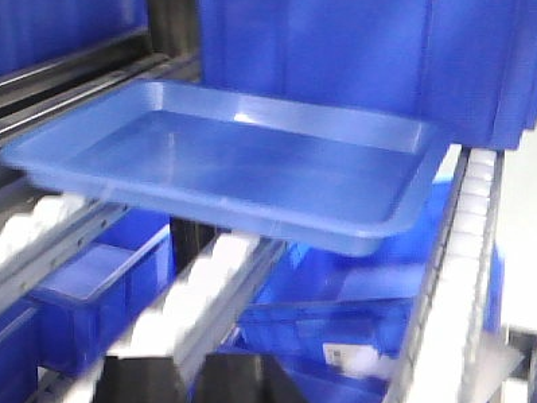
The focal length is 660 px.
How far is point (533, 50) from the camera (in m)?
0.55
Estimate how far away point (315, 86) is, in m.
0.65
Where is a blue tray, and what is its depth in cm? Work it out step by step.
Position in the image: (218, 159)
Edge pixels: (43, 124), (425, 195)
Size in the image = √((425 − 43)² + (195 − 124)²) = 389 px
Physical size ≈ 32.2 cm
Depth = focal length × physical size ÷ size in the image = 660 × 32.2 ÷ 389 = 54.6 cm
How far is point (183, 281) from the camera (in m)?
0.44
